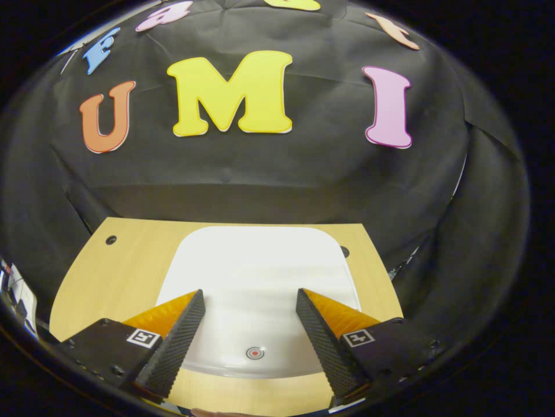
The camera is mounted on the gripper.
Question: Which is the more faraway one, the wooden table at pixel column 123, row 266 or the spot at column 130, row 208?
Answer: spot at column 130, row 208

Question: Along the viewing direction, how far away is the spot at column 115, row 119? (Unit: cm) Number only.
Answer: 36.8

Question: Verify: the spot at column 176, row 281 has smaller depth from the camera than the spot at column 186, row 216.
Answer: Yes.

